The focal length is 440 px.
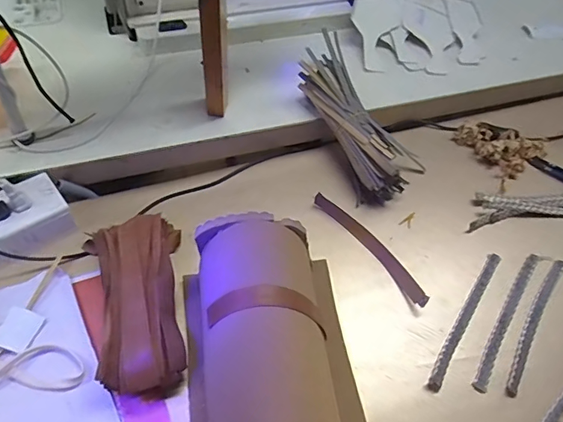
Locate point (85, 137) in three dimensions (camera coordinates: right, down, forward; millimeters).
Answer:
(-258, -96, 582)

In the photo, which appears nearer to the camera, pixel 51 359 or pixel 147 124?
pixel 51 359

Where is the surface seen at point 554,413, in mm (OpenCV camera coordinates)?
(263, 196, 429)

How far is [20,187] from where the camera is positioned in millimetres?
521

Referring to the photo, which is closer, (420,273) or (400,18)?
(420,273)

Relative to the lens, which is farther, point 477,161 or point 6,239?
point 477,161

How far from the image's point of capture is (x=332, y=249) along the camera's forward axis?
56.0cm

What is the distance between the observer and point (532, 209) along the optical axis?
58.0cm

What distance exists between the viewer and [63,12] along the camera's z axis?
2.556ft

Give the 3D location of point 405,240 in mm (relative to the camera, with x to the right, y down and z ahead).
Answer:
(153, 36, 549)

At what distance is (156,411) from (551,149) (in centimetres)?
62.8

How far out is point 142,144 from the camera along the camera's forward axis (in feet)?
1.953

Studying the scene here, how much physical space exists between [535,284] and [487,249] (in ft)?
0.209

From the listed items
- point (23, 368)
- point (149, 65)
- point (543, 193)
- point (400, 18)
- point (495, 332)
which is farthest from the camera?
point (400, 18)

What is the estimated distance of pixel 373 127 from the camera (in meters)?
0.588

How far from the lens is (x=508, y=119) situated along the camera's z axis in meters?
0.713

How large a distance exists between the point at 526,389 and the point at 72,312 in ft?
1.541

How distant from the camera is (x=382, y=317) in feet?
1.599

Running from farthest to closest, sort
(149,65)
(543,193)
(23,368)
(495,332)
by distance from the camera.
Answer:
(149,65)
(543,193)
(495,332)
(23,368)

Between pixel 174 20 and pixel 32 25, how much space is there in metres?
0.251

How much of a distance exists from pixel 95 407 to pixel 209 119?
38.6 centimetres

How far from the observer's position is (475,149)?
656 millimetres

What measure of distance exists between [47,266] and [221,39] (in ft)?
1.081
